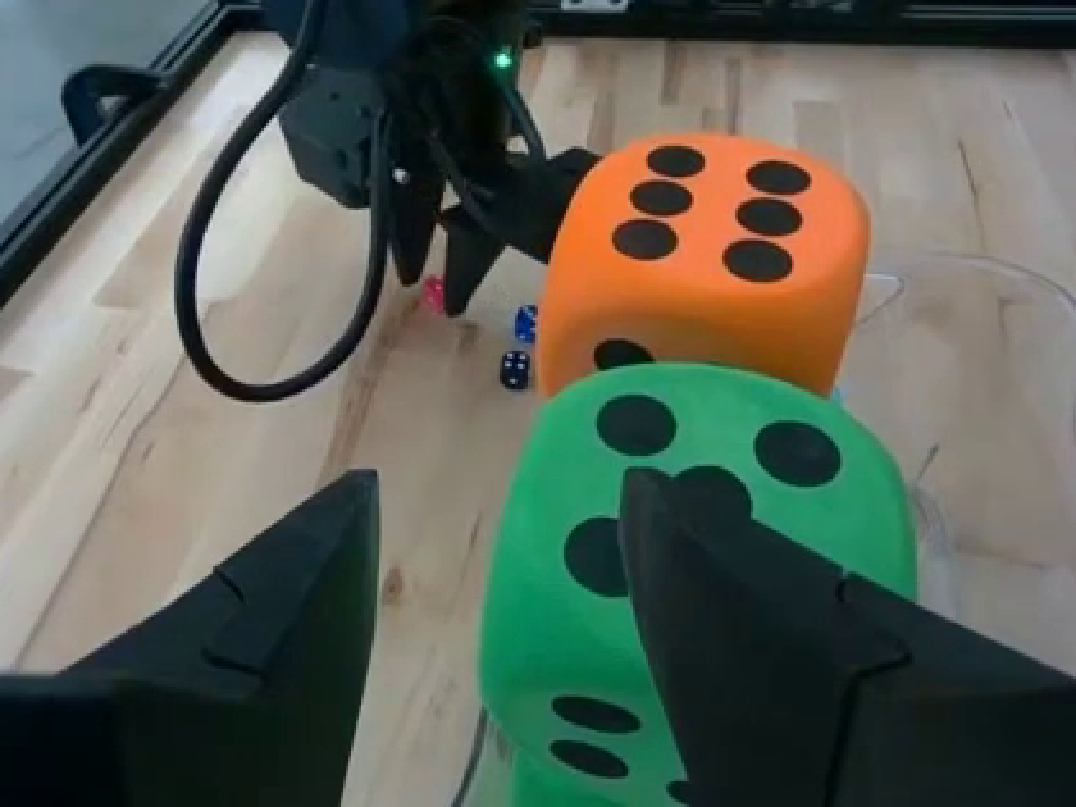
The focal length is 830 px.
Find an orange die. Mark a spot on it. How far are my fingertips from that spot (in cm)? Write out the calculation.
Where the fingertips would meet: at (507, 498), depth ≈ 11.0 cm
Orange die: at (716, 234), depth ≈ 22.0 cm
Forward = object depth - fingertip depth = 22.0 - 11.0 = 11.0 cm
Right of the fingertips ≈ 6.6 cm
Down from the fingertips ≈ -5.1 cm
Total distance = √(forward² + right² + down²) = √(11.0² + 6.6² + (-5.1)²) = 13.8 cm
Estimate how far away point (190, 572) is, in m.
0.351
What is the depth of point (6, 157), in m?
2.470
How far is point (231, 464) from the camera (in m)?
0.389
